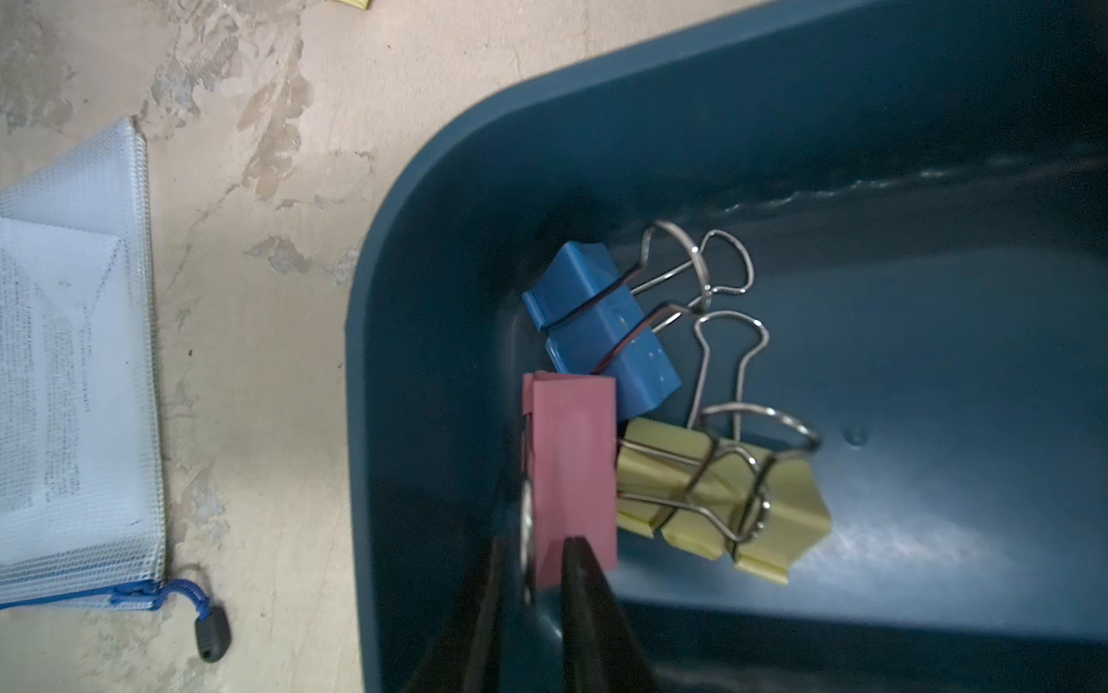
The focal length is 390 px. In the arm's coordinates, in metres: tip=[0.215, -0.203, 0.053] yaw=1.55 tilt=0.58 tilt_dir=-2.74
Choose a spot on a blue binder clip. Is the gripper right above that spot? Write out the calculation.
Blue binder clip: at (582, 306)
Where the gripper would land: (536, 555)
Offset right in the image: about 0.010 m
Offset up in the image: about 0.058 m
Image right, in the arm's axes = (cos(yaw), sin(yaw)) = (cos(1.55), sin(1.55)) = (0.021, 1.000)
Image up, in the arm's axes = (-sin(yaw), cos(yaw)) = (-1.000, 0.021)
Move = offset right * image right + offset up * image up = 0.010 * (0.021, 1.000) + 0.058 * (-1.000, 0.021) = (-0.058, 0.011) m
Goal = tip + move = (0.215, -0.203) + (-0.058, 0.011) = (0.157, -0.192) m
Distance to move = sqrt((-0.058)^2 + 0.011^2) = 0.059 m
Lined up (within 0.02 m)? 0.059 >= 0.02, so no
